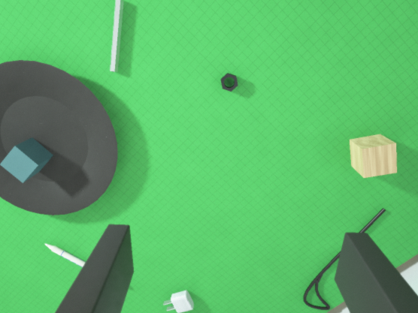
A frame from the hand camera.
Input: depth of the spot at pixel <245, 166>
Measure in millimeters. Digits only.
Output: 410
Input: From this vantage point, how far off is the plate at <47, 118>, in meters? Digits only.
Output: 0.395
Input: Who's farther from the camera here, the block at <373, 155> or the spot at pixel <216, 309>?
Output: spot at pixel <216, 309>
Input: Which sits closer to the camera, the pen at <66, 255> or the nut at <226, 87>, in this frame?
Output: nut
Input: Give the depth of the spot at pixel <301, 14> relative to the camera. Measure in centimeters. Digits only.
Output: 34.1
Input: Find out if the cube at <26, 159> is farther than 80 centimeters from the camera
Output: no
